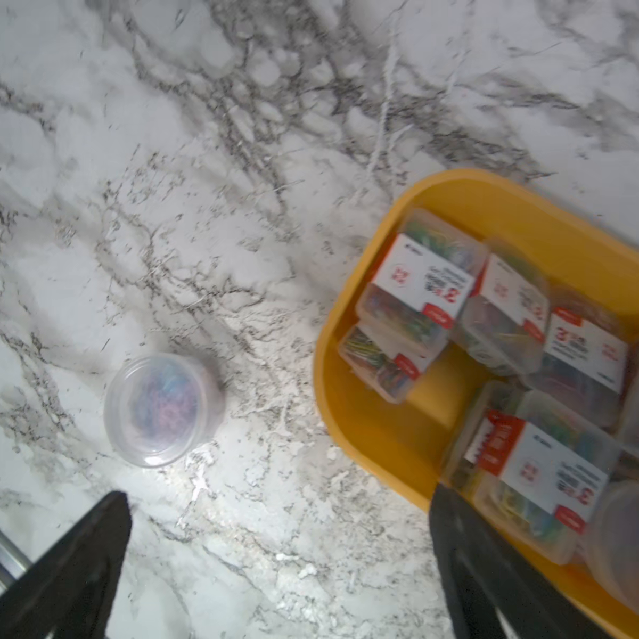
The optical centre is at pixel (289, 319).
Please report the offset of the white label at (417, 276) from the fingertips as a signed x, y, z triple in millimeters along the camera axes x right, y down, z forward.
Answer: [77, -69, 109]
